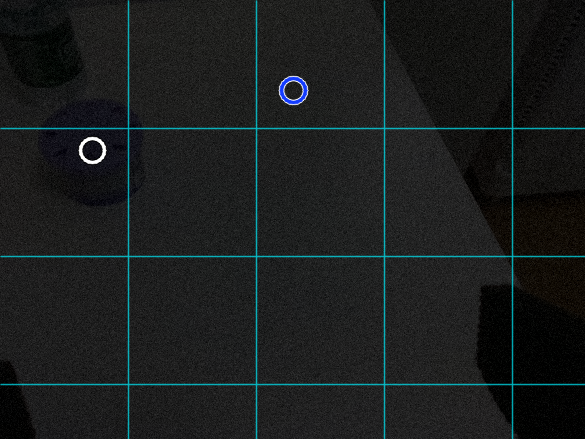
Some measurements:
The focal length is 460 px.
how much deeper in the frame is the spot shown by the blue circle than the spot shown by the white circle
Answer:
Roughly 0.173 m.
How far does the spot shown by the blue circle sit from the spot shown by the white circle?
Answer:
Approximately 0.268 m.
